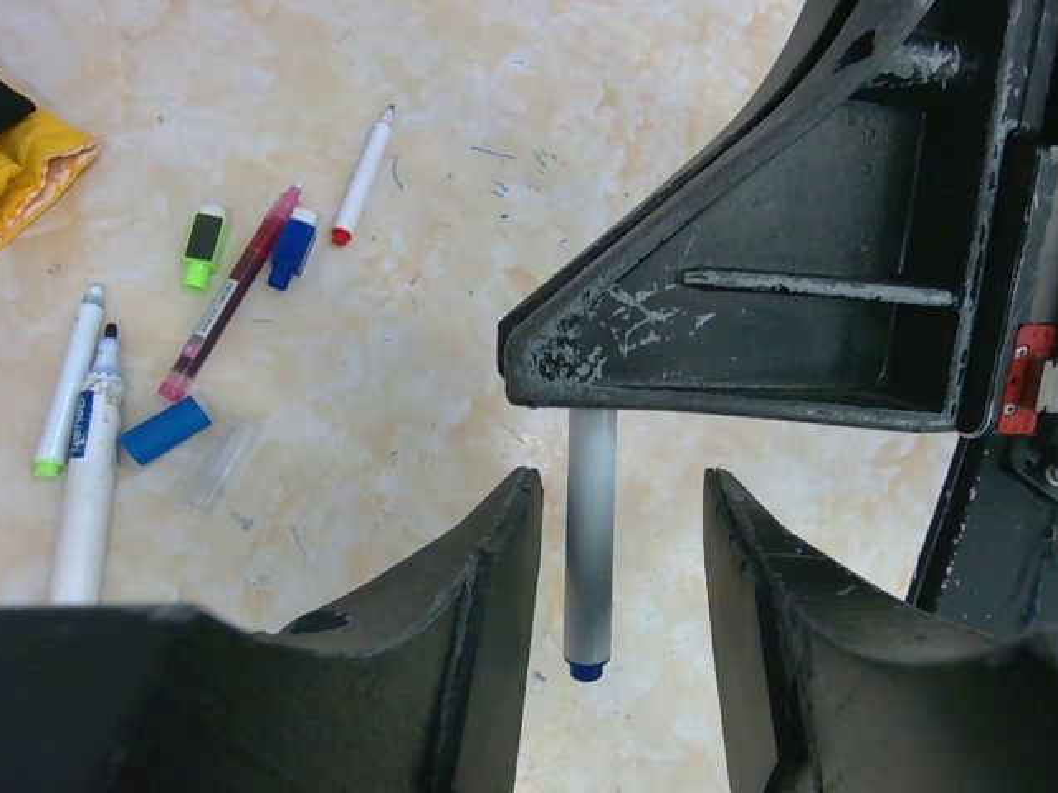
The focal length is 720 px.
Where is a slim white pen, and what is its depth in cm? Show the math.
Location: (52, 446)
Edge pixels: (45, 476), (96, 285)
Apparent span = √((96 - 45)² + (476 - 285)²) = 198 px
Physical span ≈ 8.2 cm
Distance from the camera = focal length · physical span / apparent span = 720 · 8.2 / 198 = 29.8 cm
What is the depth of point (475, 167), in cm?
38.6
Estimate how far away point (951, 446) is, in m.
0.446
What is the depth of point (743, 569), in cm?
10.7
